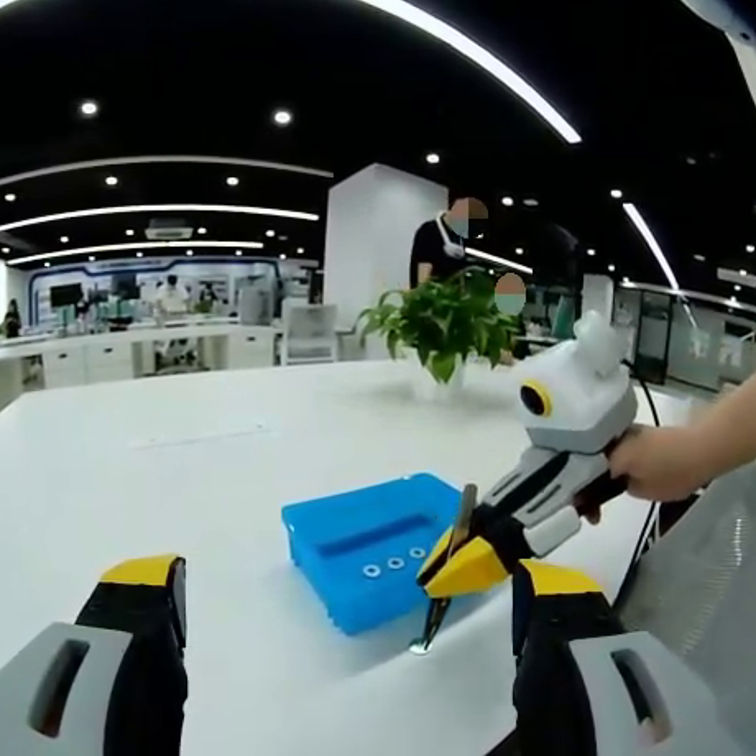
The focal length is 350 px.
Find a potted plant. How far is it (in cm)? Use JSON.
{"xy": [449, 319], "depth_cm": 70.1}
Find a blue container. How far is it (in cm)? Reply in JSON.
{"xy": [360, 543], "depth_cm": 31.6}
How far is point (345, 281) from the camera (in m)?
3.481
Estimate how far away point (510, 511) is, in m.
0.203
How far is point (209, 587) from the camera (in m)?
0.243
